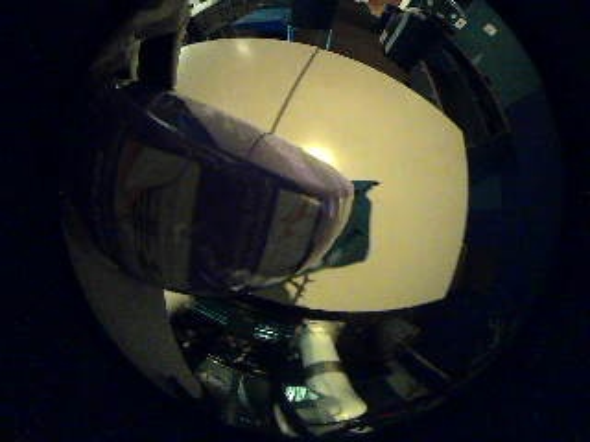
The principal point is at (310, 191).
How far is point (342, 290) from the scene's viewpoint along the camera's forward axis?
0.941ft

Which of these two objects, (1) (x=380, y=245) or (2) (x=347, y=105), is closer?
(1) (x=380, y=245)

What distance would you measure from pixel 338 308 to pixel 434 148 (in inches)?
23.78

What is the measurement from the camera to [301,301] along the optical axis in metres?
0.273

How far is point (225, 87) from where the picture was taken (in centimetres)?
36.8

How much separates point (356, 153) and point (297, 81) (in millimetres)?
309

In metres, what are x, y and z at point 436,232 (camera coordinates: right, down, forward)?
(0.393, 0.155, 0.336)

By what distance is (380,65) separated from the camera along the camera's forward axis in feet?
5.407

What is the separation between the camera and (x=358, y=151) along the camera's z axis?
0.357m

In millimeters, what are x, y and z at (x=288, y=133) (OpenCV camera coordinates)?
(-65, -135, 350)

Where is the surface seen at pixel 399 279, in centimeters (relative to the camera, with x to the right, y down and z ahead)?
(24.1, 26.4, 30.0)

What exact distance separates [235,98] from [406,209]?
2.021ft

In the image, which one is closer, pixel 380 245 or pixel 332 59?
pixel 380 245

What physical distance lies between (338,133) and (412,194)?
0.276 metres

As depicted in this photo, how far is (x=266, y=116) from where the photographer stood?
1.160 feet

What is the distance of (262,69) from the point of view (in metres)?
0.397

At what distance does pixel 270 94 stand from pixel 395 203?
0.485 meters

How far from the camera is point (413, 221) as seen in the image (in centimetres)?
33.5

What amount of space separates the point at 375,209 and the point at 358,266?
149 millimetres

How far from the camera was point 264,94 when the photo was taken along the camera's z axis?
1.214 feet
